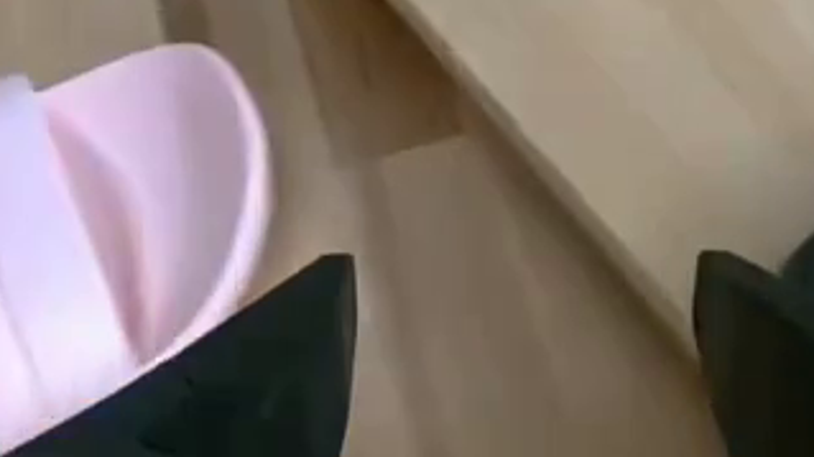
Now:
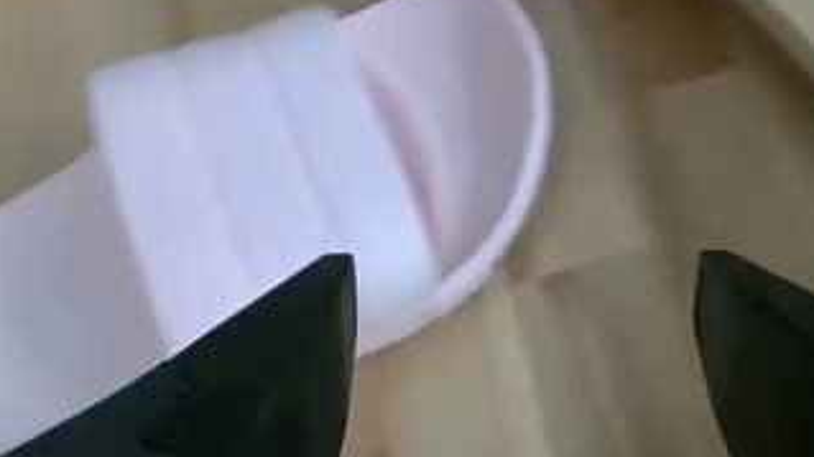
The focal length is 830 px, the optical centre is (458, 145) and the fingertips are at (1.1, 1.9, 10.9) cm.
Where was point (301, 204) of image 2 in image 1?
out of view
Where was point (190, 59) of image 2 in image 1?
out of view
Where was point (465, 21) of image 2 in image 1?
[184, 91]
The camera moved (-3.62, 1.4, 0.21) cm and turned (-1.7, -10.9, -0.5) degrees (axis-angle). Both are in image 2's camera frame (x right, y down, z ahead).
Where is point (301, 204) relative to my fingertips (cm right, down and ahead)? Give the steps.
Match in image 1: out of view, so can't triangulate
Depth ≈ 21.3 cm
Right of the camera = (x - centre x) × depth / focal length = (301 - 458) × 21.3 / 830 = -4.0 cm
Down from the camera = (y - centre y) × depth / focal length = (204 - 145) × 21.3 / 830 = 1.5 cm
Offset = (right, down, depth) - fingertips = (-4.0, 1.5, 21.3) - (1.1, 1.9, 10.9) = (-5.1, -0.4, 10.4) cm
Would closing now pinch that exact spot? no
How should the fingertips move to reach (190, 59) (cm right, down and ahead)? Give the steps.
Match in image 1: out of view, so can't triangulate
Depth ≈ 22.8 cm
Right of the camera = (x - centre x) × depth / focal length = (190 - 458) × 22.8 / 830 = -7.4 cm
Down from the camera = (y - centre y) × depth / focal length = (59 - 145) × 22.8 / 830 = -2.4 cm
Offset = (right, down, depth) - fingertips = (-7.4, -2.4, 22.8) - (1.1, 1.9, 10.9) = (-8.5, -4.3, 11.9) cm
Would closing now pinch that exact spot? no
